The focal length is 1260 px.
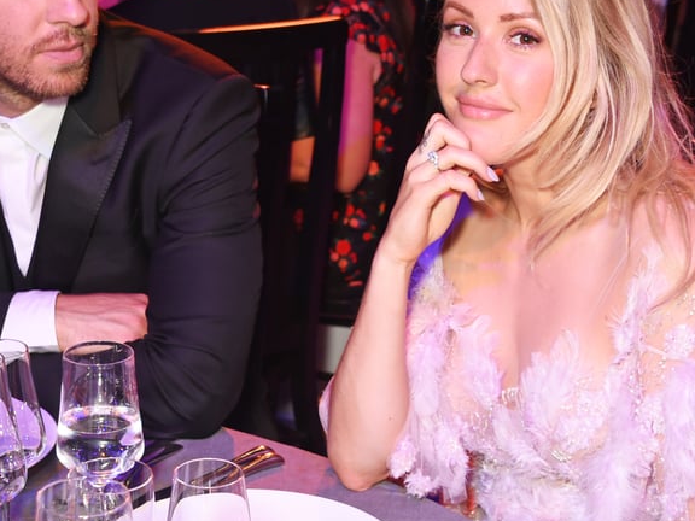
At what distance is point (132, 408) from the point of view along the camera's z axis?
4.37 feet

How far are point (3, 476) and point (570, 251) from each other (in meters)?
0.85

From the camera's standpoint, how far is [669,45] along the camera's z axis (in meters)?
5.29

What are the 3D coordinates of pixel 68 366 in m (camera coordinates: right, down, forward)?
(-0.29, 0.11, 1.32)

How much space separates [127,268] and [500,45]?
2.41ft

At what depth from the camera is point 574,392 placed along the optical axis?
1.70 metres

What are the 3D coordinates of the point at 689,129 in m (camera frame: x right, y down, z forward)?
(0.47, -0.18, 1.74)

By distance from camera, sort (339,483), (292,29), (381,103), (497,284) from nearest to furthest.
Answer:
1. (339,483)
2. (497,284)
3. (292,29)
4. (381,103)

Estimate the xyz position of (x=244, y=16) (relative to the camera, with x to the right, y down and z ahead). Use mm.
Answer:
(-281, -665, 3404)

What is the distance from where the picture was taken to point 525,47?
5.52 ft

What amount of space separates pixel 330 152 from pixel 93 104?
0.65 m

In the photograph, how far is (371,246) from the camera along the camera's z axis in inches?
128

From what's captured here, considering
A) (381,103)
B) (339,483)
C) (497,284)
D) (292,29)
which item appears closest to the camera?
(339,483)

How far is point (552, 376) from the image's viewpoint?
1.71 m

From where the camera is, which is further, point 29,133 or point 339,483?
point 29,133

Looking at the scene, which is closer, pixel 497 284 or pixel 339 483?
pixel 339 483

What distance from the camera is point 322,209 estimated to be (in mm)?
2592

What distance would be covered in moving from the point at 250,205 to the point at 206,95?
19 centimetres

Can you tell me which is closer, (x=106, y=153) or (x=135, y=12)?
(x=106, y=153)

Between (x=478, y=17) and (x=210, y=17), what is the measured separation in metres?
1.82

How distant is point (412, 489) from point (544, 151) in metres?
0.48

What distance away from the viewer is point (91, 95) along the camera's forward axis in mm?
1998

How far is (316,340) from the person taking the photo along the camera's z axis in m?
3.00
